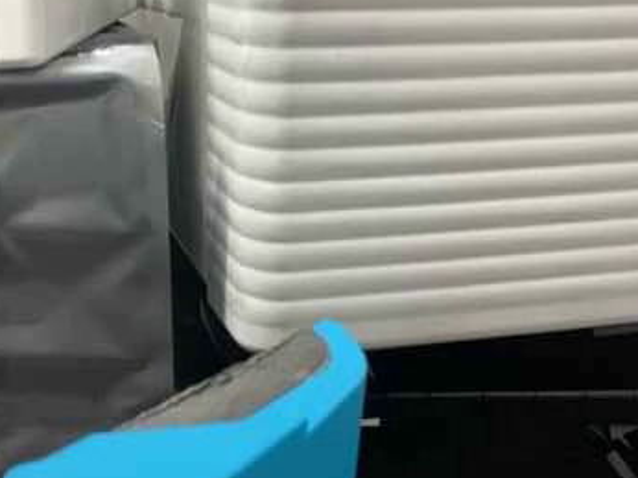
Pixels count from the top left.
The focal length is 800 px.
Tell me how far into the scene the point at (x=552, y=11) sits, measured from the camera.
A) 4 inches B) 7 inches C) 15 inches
B)
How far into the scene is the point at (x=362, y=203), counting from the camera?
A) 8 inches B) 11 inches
A)
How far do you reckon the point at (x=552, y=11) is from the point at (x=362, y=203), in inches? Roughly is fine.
2 inches
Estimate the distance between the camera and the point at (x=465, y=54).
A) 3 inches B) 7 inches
B)
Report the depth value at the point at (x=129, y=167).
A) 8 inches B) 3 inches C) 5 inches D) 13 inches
A)
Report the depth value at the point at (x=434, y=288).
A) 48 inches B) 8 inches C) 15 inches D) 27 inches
B)
